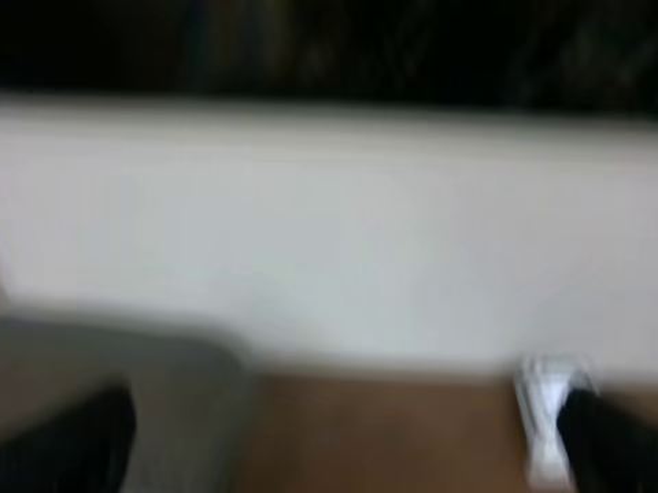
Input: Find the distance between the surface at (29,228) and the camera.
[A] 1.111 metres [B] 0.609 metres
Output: [B] 0.609 metres
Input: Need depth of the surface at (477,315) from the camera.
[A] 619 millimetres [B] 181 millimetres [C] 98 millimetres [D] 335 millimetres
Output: [A] 619 millimetres
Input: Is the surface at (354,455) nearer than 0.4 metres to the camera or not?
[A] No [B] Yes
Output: [A] No
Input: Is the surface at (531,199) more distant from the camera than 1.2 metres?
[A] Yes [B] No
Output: [B] No
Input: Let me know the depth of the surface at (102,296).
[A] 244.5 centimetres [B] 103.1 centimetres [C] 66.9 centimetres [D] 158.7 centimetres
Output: [C] 66.9 centimetres
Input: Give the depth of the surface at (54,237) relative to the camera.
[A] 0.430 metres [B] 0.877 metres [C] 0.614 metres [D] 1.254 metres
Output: [C] 0.614 metres
